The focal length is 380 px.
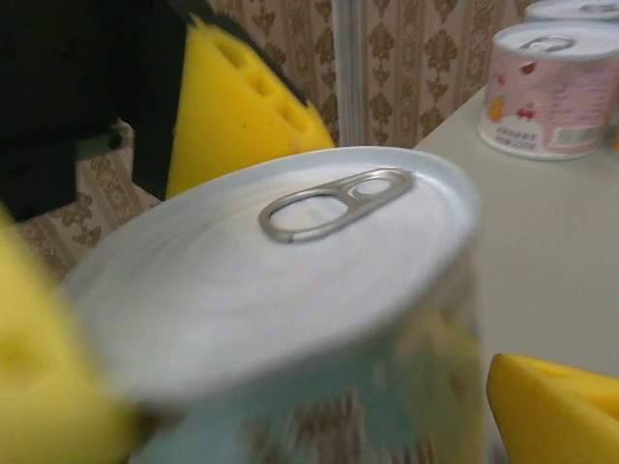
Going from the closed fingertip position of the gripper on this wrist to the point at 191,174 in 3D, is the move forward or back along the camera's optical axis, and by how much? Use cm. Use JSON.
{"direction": "forward", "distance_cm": 2.2}

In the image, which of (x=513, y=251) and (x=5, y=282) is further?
(x=513, y=251)

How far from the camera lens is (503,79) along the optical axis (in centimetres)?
22.3

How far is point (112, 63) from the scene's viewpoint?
4.33 inches

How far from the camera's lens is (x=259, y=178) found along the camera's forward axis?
9.3 cm

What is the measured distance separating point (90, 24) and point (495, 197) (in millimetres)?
195

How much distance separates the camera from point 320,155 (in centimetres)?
9.4

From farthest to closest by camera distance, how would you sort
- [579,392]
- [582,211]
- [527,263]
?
1. [582,211]
2. [527,263]
3. [579,392]

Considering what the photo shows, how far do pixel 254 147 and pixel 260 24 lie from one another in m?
0.673

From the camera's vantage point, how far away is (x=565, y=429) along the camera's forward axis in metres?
0.067

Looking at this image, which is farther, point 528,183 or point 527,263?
point 528,183

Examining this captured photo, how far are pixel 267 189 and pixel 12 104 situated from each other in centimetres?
6.6

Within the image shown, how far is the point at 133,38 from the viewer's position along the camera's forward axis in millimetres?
109

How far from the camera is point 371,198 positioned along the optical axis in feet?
0.240

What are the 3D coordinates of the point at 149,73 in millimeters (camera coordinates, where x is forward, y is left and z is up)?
(111, 48, 47)

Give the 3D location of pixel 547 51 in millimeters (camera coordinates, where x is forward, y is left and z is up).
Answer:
(206, -130, 99)

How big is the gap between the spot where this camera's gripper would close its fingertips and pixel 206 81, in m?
0.084

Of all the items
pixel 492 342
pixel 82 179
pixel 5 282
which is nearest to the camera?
pixel 5 282

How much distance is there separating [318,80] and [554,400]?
820 millimetres

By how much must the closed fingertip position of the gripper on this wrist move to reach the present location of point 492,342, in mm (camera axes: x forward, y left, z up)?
(43, -64, -5)

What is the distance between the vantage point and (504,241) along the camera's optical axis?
17.8 centimetres

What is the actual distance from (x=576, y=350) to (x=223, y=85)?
14.5 cm

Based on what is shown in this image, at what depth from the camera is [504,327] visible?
0.141m

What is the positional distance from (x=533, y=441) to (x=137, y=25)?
0.469 feet

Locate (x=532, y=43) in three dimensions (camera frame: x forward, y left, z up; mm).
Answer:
(216, -128, 109)

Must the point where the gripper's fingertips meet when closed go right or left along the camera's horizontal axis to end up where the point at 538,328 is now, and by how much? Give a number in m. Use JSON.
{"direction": "right", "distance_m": 0.083}

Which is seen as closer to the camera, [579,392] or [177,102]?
[579,392]
